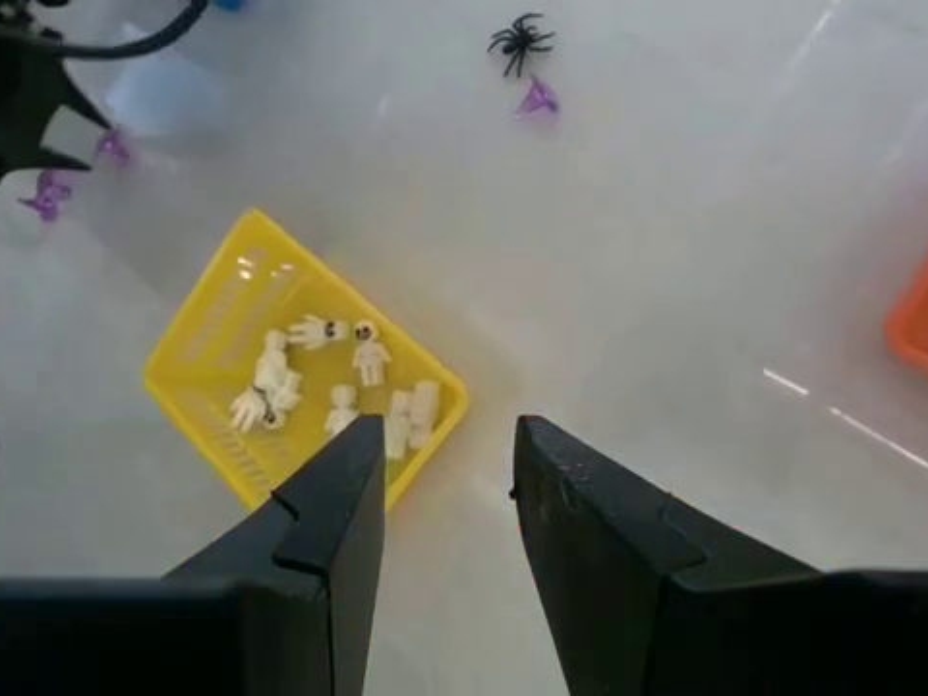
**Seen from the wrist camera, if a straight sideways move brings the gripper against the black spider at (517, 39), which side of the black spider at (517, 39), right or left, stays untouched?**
Right.

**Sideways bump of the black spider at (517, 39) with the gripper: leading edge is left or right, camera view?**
Right.

